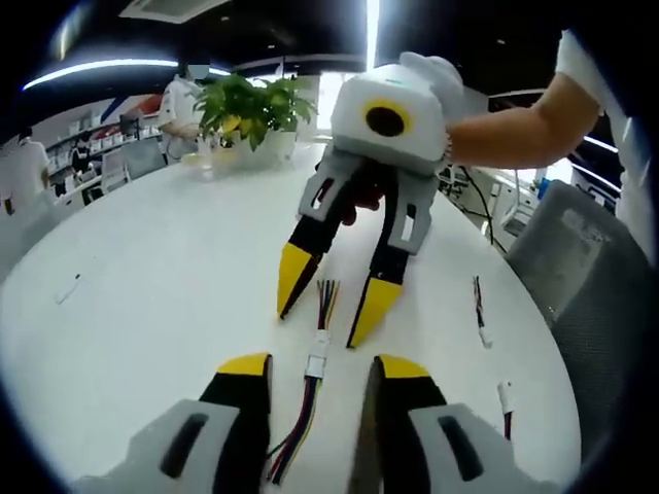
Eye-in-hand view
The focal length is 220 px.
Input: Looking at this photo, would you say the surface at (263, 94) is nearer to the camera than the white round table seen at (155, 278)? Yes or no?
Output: No
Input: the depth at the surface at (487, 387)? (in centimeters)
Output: 10.0 centimeters.
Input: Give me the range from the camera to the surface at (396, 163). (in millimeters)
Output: The camera is 136 millimeters from the surface at (396, 163).
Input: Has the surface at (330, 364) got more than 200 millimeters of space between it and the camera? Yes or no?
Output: No
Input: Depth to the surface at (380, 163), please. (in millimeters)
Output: Looks like 148 millimeters.
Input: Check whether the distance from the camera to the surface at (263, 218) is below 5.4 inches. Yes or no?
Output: No
